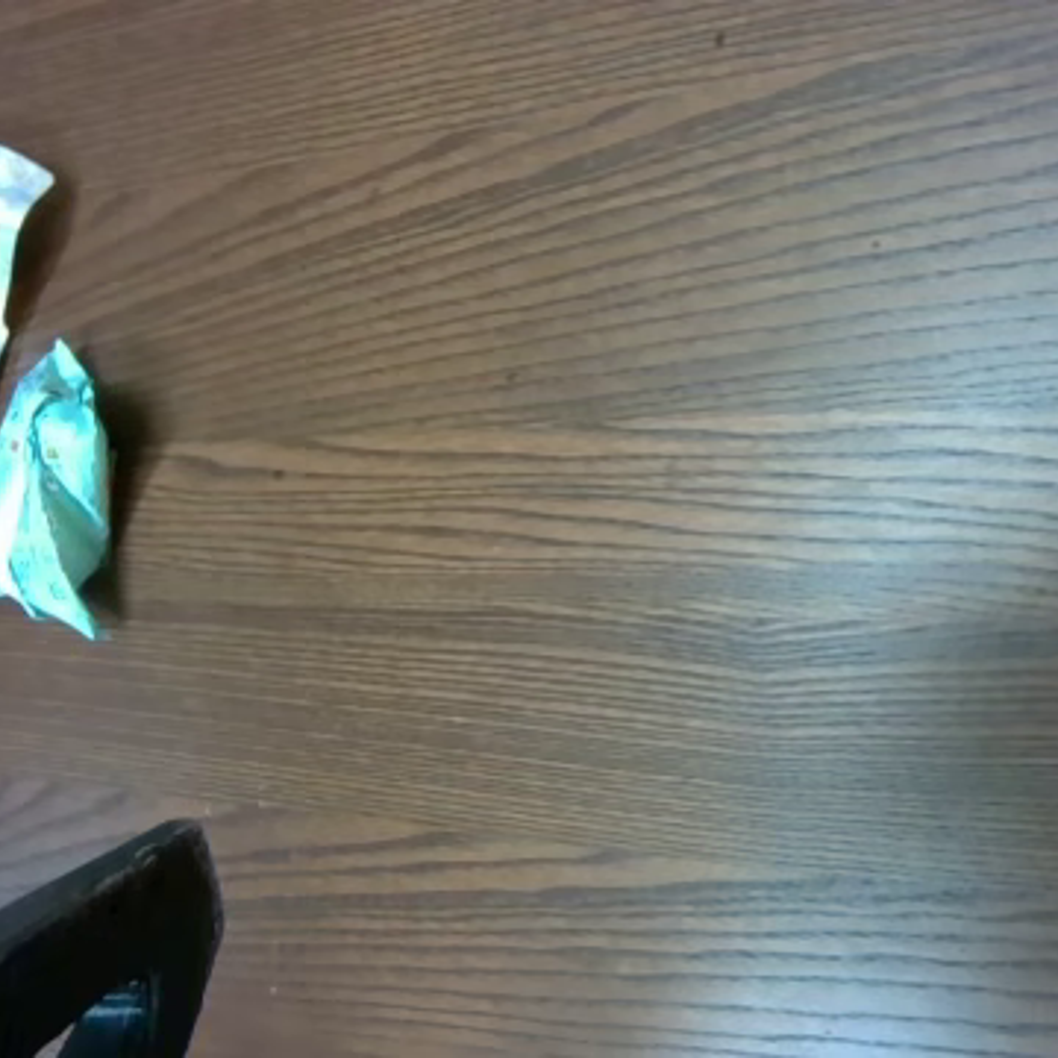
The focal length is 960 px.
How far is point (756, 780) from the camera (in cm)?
34.4
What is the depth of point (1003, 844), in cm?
31.5
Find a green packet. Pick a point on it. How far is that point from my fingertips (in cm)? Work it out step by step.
Where the fingertips would meet: at (670, 874), depth ≈ 9.5 cm
Green packet: at (30, 553), depth ≈ 41.9 cm
Forward = object depth - fingertip depth = 41.9 - 9.5 = 32.4 cm
Right of the fingertips ≈ -28.4 cm
Down from the fingertips ≈ -2.2 cm
Straight-line distance = √(forward² + right² + down²) = √(32.4² + (-28.4)² + (-2.2)²) = 43.1 cm
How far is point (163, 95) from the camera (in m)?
0.436
